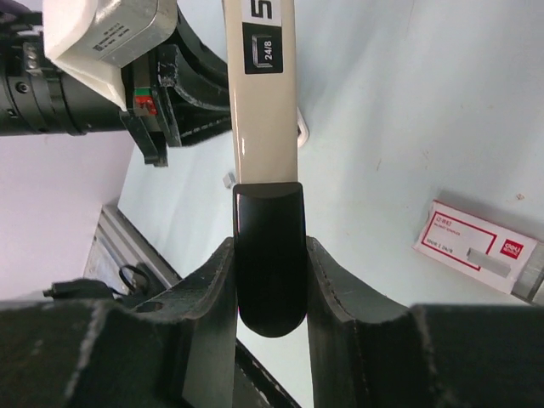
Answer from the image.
Query: How far from the camera would you say the surface at 210,314 is? A rough figure will do.
Result: The camera is 80 millimetres from the surface at 210,314.
Query: Identify whichever of the surface at 195,234 and the surface at 353,211 lies farther from the camera.
Result: That's the surface at 195,234.
Query: Which sits closer to the camera, the surface at 4,263 or the surface at 230,349, in this frame?
Result: The surface at 230,349 is closer.
Query: Is it the surface at 401,172 or the surface at 483,179 that's closer to the camera?
Result: The surface at 483,179 is nearer the lens.
Query: Taking depth into account, what's the distance between the surface at 353,211 and the surface at 483,179? A rough figure will do.
Result: Roughly 103 millimetres.
Query: Estimate the true distance between the surface at 230,349 and the surface at 4,263. A rough figure will do.
Result: approx 692 millimetres
